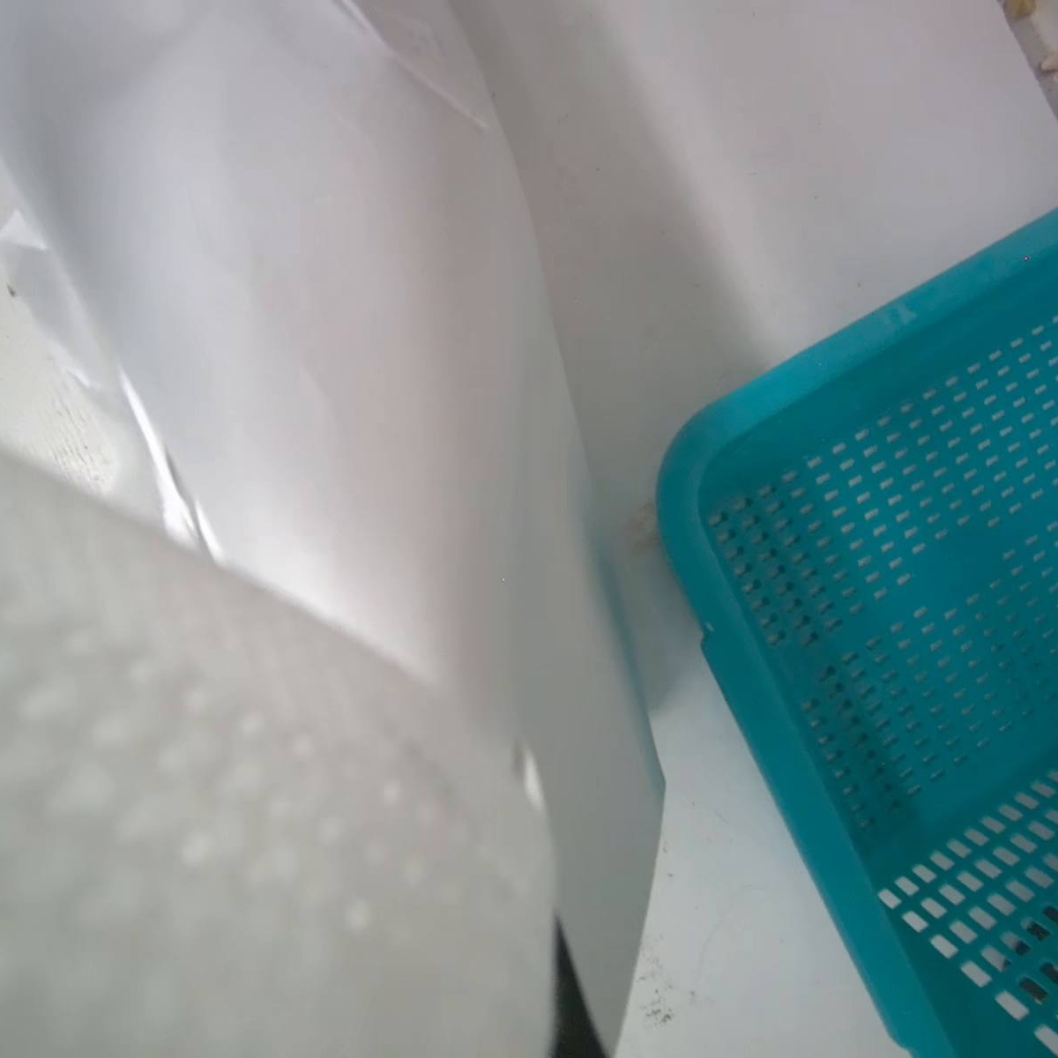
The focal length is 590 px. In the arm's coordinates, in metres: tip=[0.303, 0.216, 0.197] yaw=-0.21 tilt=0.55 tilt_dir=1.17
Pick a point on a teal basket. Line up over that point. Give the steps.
Teal basket: pixel (989, 519)
Where the gripper would land: (432, 670)
Gap right in the picture ≈ 0.298 m
Gap up in the picture ≈ 0.072 m
Picture right, in the arm's axes = (cos(yaw), sin(yaw)) = (cos(-0.21), sin(-0.21)) = (0.978, -0.208)
Picture up, in the arm's axes = (-sin(yaw), cos(yaw)) = (0.208, 0.978)
Move = gap right × picture right + gap up × picture up = 0.298 × (0.978, -0.208) + 0.072 × (0.208, 0.978) = (0.306, 0.008) m
Target = tip + move = (0.303, 0.216) + (0.306, 0.008) = (0.609, 0.224) m
Length of the move = √(0.306² + 0.008²) = 0.306 m
Lined up before moving (within 0.02 m)? 0.306 ≥ 0.02, so no
